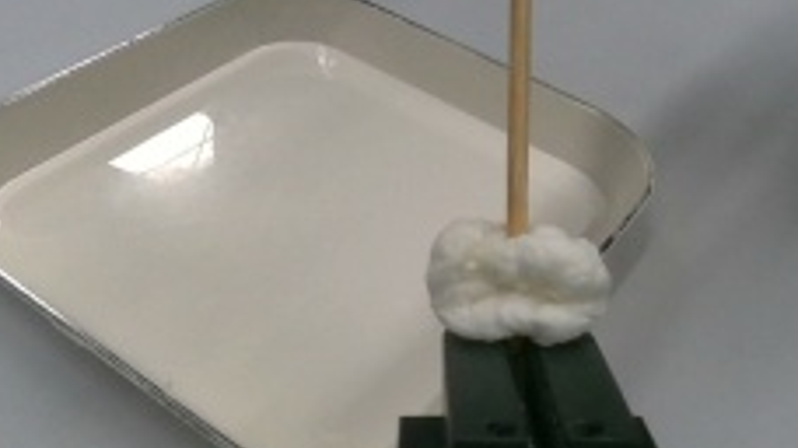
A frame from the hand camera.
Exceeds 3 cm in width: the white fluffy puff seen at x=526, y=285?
no
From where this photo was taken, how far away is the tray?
21.0 cm
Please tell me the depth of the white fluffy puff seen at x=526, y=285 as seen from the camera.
10.3 cm
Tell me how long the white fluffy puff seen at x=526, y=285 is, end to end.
2.5 cm
